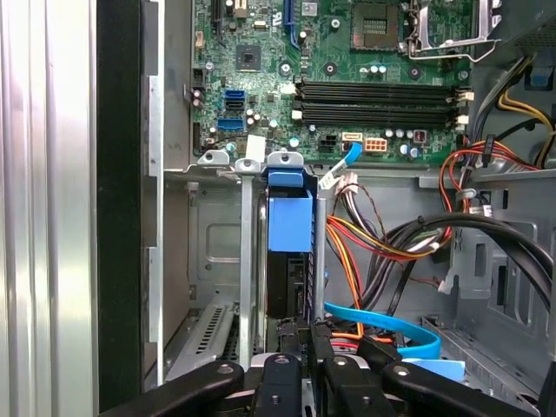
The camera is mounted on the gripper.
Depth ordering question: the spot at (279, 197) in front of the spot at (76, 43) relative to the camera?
yes
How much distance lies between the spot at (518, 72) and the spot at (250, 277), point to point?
I'd say 28.9 cm.
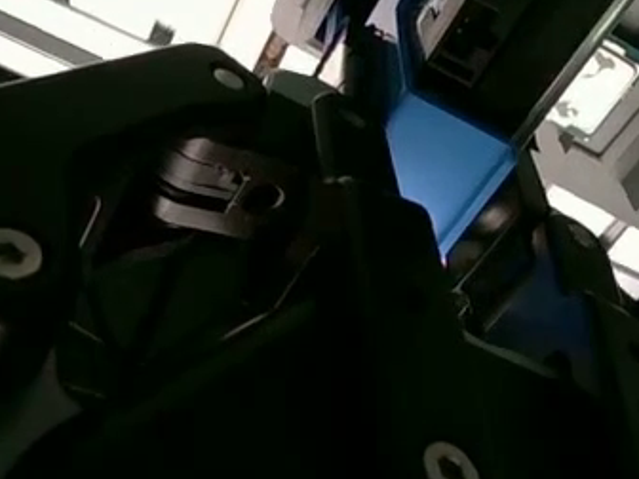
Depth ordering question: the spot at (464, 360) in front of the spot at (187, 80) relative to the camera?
yes
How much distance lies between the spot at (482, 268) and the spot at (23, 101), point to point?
I'd say 7.9 cm.
